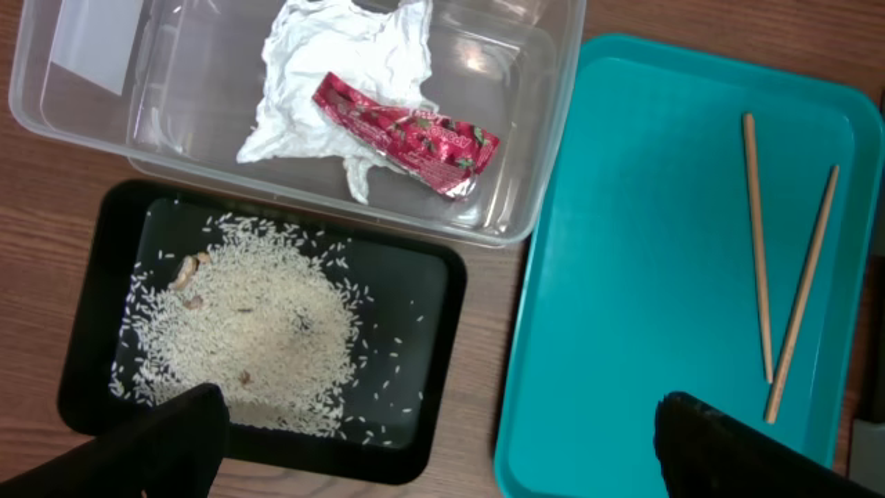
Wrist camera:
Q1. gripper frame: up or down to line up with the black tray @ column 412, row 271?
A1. down

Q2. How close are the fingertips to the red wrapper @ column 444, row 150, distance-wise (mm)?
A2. around 266 mm

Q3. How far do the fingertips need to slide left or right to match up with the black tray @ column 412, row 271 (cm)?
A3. 2.6 cm to the left

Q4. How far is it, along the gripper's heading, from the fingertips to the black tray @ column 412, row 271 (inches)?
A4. around 10.2 in

